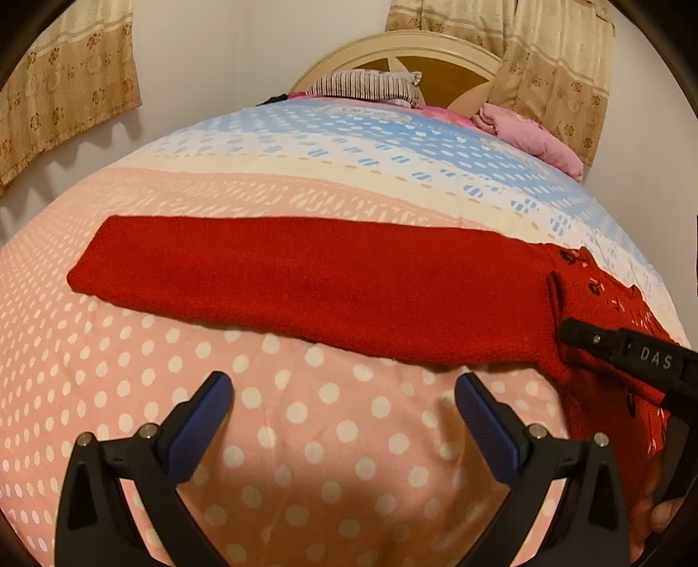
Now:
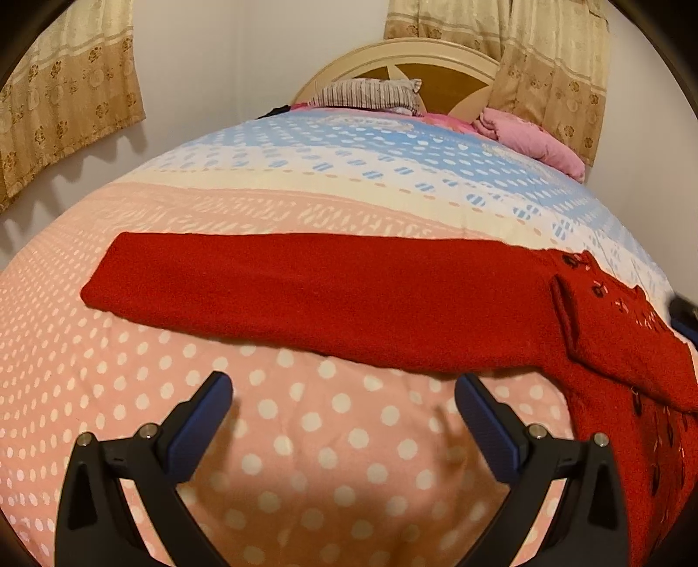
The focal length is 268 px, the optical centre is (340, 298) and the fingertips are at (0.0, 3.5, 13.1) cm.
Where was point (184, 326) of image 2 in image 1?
[168, 311]
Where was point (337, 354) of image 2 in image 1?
[326, 341]
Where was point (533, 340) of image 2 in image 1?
[529, 335]
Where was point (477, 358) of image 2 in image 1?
[472, 352]
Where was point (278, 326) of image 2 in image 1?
[266, 312]
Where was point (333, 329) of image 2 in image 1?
[323, 316]
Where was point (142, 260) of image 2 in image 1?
[129, 244]
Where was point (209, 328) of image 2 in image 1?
[193, 312]
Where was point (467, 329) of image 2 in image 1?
[462, 321]
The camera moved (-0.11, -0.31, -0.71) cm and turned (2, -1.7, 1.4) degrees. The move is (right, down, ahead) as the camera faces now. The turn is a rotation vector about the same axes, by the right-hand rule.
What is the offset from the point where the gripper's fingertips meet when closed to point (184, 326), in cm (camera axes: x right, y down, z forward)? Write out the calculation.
In image 1: (168, 311)
Lens distortion: too large to triangulate
Estimated depth: about 15.0 cm
Right of the camera: about -9.9 cm
Down from the camera: about 1.8 cm
Offset = (right, down, depth) - fingertips = (-9.9, 1.8, 15.0) - (0.0, 3.5, 13.1) = (-9.9, -1.7, 1.9) cm
Would the fingertips close on that exact spot? no
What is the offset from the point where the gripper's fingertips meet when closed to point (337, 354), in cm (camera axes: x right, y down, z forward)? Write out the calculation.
In image 1: (326, 341)
Lens distortion: small
Corrected for the turn = (326, 341) rotated by (-2, 1.7, -1.4) degrees = (335, 351)
Disparity in y = 351 - 354 = -3 px, too small to triangulate
Estimated depth: about 14.1 cm
Right of the camera = (x - centre x) * depth / focal length = (337 - 340) * 14.1 / 268 = -0.2 cm
Down from the camera = (y - centre y) * depth / focal length = (354 - 298) * 14.1 / 268 = 2.9 cm
Offset = (right, down, depth) - fingertips = (-0.2, 2.9, 14.1) - (0.0, 3.5, 13.1) = (-0.2, -0.6, 1.0) cm
Would the fingertips close on that exact spot? maybe
